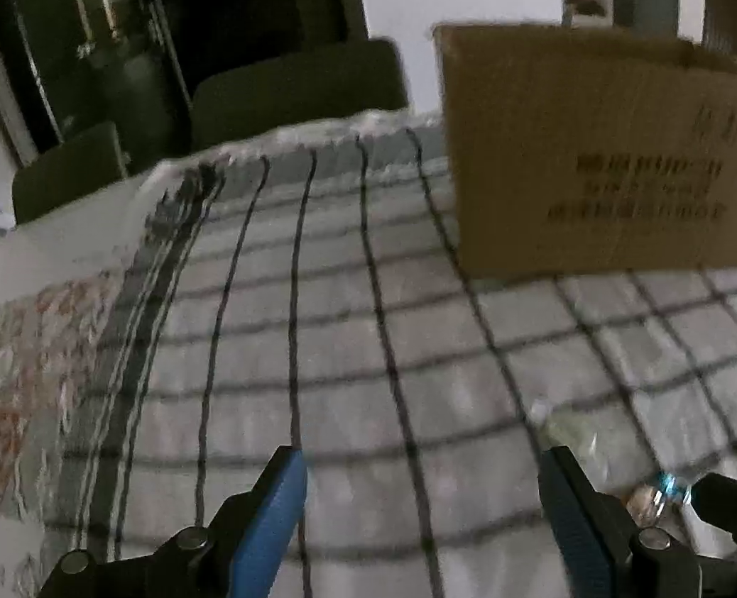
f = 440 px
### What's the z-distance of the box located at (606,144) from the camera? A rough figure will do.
8 inches or so.

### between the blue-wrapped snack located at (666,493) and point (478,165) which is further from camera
Looks like point (478,165).

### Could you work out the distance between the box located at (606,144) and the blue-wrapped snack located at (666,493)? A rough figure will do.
About 7 inches.

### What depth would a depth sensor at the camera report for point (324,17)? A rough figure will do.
I'd say 48 inches.

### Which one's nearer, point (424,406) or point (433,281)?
Point (424,406) is the nearer one.

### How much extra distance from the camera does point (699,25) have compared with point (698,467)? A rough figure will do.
Around 52 inches, I think.

